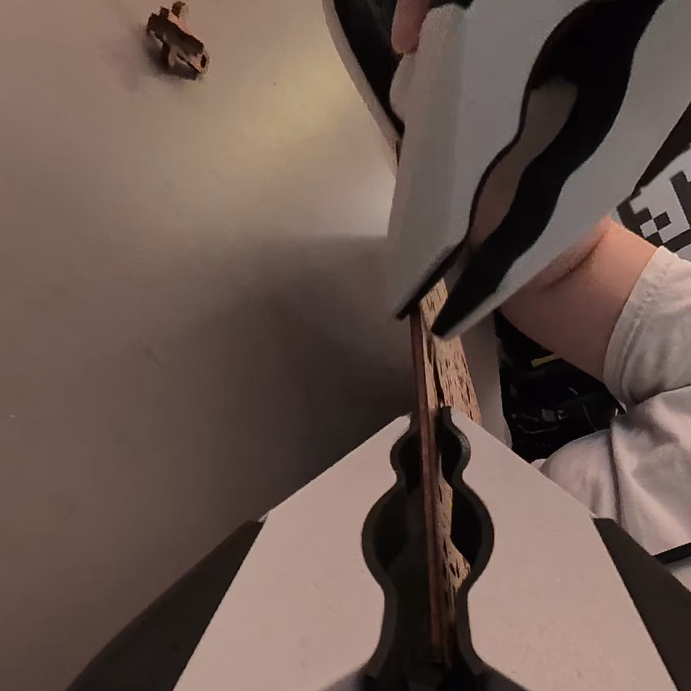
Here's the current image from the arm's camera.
Q1. How much extra depth does the surface at (493, 347) have over the surface at (565, 498) in inches?
A1. 12.4 in

Q2. How much extra depth does the surface at (436, 214) have over the surface at (19, 654) in inches?
A2. 1.4 in

Q3. Of the surface at (604, 179) and the surface at (361, 372), which lies nearer to the camera?
A3. the surface at (604, 179)

Q4. camera to the surface at (336, 317) distance pls
Measure in inches.
A4. 9.3 in

